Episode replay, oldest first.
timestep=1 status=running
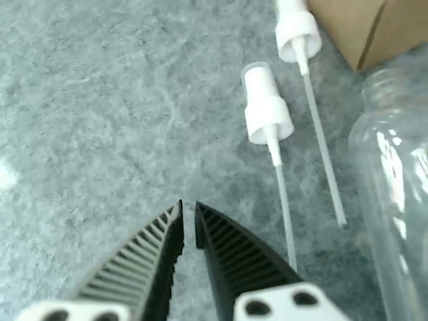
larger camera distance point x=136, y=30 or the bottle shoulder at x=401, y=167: point x=136, y=30
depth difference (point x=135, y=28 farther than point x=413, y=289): 7 cm
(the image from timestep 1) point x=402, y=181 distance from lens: 13 cm
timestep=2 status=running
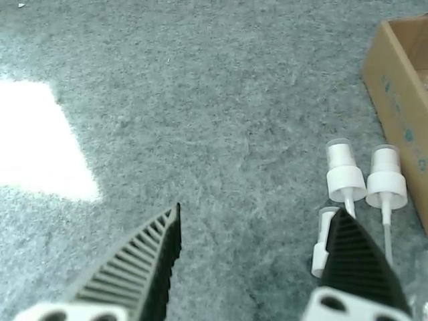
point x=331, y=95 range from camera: 25 cm
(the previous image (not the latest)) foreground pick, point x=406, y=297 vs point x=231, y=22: point x=406, y=297
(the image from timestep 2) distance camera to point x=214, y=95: 26 cm
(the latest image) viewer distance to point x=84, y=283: 8 cm
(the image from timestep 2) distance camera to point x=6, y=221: 22 cm
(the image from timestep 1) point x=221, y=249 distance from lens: 10 cm
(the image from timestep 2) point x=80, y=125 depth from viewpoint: 26 cm
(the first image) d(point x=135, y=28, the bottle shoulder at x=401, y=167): 17 cm
